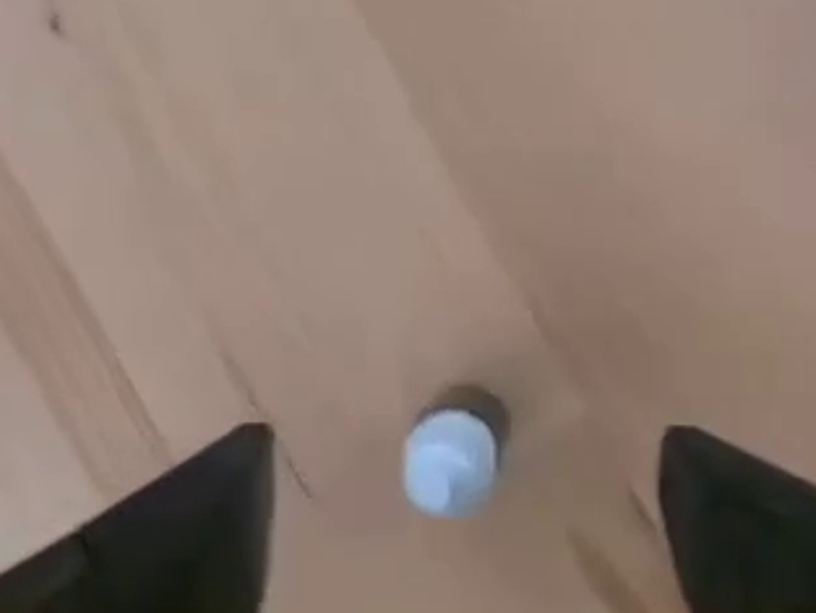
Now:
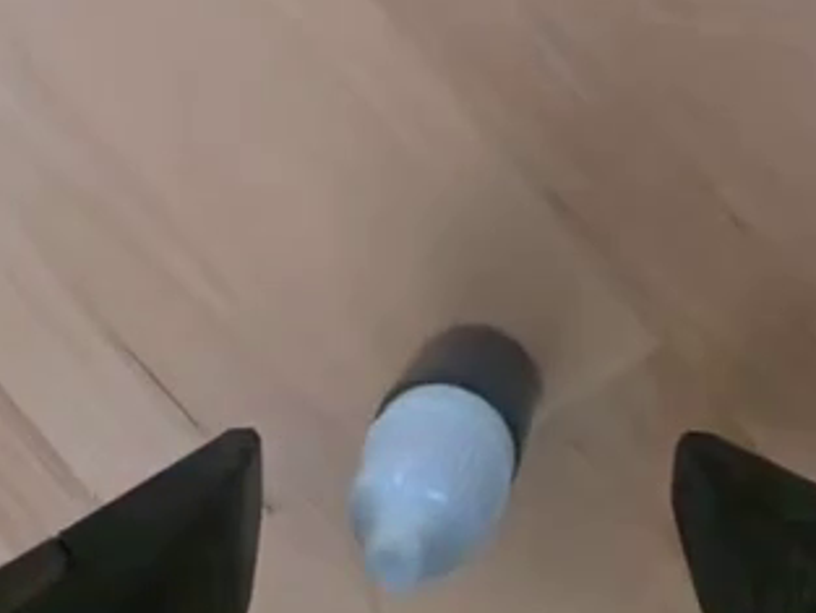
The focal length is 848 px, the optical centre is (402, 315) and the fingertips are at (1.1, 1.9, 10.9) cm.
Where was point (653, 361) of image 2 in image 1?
[581, 421]
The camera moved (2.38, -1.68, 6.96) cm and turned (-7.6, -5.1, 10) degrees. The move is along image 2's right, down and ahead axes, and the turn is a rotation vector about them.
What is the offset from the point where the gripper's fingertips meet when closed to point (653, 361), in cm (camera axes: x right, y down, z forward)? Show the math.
Same point in image 1: (581, 421)
Lens distortion: small
Without the rotation = (581, 421) rotated by (7.6, 5.1, -10) degrees = (666, 270)
Disparity in y = 270 - 361 = -91 px
Pixels from centre = 270 - 315 = -45 px
Depth = (focal length · move down - pixels from centre · move ahead) / disparity = (848 · (-1.68) - (-45) · 6.96) / (-91) = (-1424.64 - (-313.2)) / (-91) = -1111.44 / (-91) = 12.2 cm
Right of the camera = (x - centre x) · depth / focal length = (653 - 402) · 12.2 / 848 = 3.6 cm
Down from the camera = (y - centre y) · depth / focal length = (361 - 315) · 12.2 / 848 = 0.7 cm
From the fingertips = (right, down, depth) - fingertips = (3.6, 0.7, 12.2) - (1.1, 1.9, 10.9) = (2.5, -1.2, 1.3) cm
Between the fingers? no
